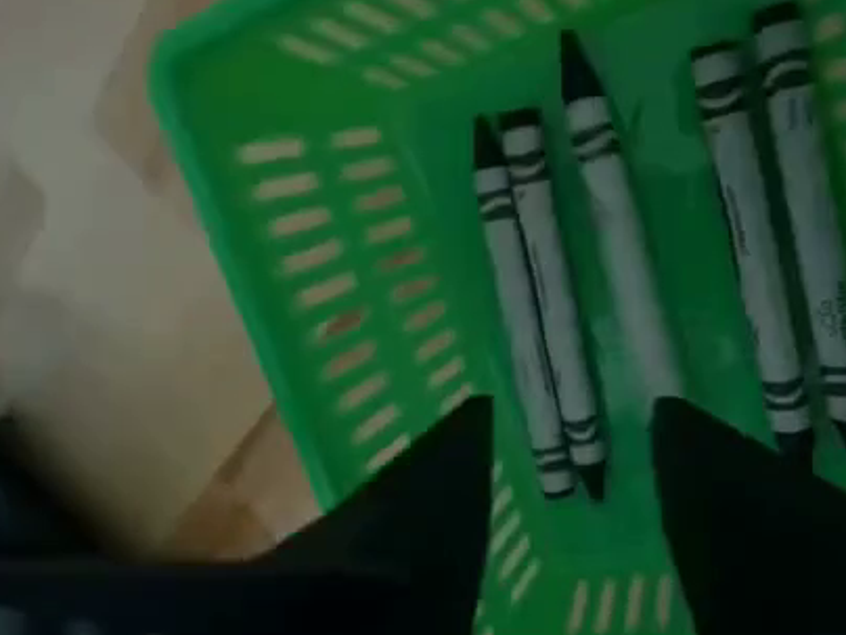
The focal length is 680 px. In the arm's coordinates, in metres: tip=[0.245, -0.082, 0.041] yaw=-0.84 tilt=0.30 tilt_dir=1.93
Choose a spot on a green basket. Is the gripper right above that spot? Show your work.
Green basket: pixel (327, 82)
Where the gripper would land: (618, 350)
Offset right in the image ≈ -0.055 m
Offset up in the image ≈ 0.057 m
Image right, in the arm's axes = (cos(yaw), sin(yaw)) = (cos(-0.84), sin(-0.84)) = (0.667, -0.745)
Image up, in the arm's axes = (-sin(yaw), cos(yaw)) = (0.745, 0.667)
Move = offset right * image right + offset up * image up = -0.055 * (0.667, -0.745) + 0.057 * (0.745, 0.667) = (0.006, 0.079) m
Target = tip + move = (0.245, -0.082) + (0.006, 0.079) = (0.251, -0.003) m
Length of the move = sqrt(0.006^2 + 0.079^2) = 0.079 m
Lined up (within 0.02 m)? 0.079 >= 0.02, so no
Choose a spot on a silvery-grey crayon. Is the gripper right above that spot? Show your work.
Silvery-grey crayon: pixel (518, 304)
Where the gripper would land: (618, 350)
Offset right in the image ≈ -0.022 m
Offset up in the image ≈ 0.010 m
Image right, in the arm's axes = (cos(yaw), sin(yaw)) = (cos(-0.84), sin(-0.84)) = (0.667, -0.745)
Image up, in the arm's axes = (-sin(yaw), cos(yaw)) = (0.745, 0.667)
Move = offset right * image right + offset up * image up = -0.022 * (0.667, -0.745) + 0.010 * (0.745, 0.667) = (-0.007, 0.023) m
Target = tip + move = (0.245, -0.082) + (-0.007, 0.023) = (0.238, -0.059) m
Length of the move = sqrt((-0.007)^2 + 0.023^2) = 0.024 m
Lined up (within 0.02 m)? 0.024 >= 0.02, so no
